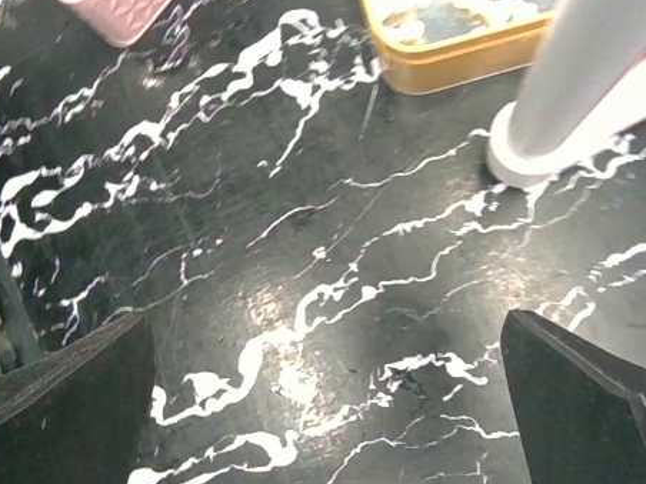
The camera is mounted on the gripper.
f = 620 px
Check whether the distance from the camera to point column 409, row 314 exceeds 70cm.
nope

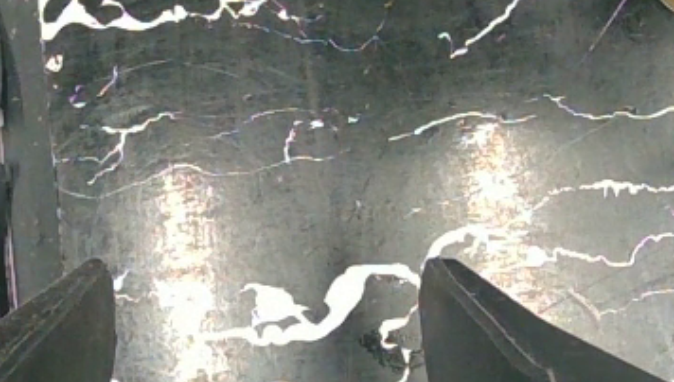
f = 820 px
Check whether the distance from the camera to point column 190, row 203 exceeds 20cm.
yep

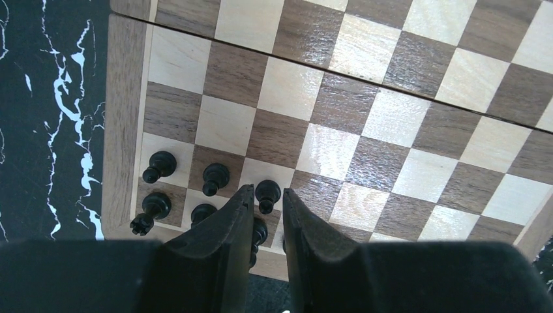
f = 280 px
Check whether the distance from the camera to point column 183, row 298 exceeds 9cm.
nope

